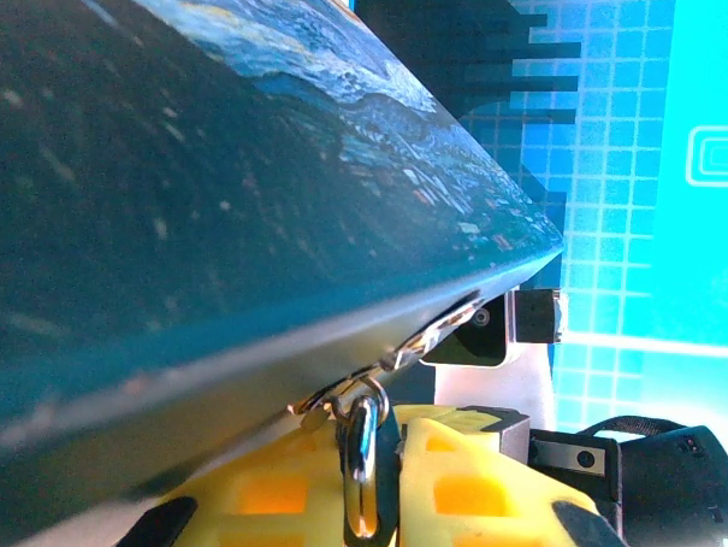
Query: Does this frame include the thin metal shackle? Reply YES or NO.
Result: YES.
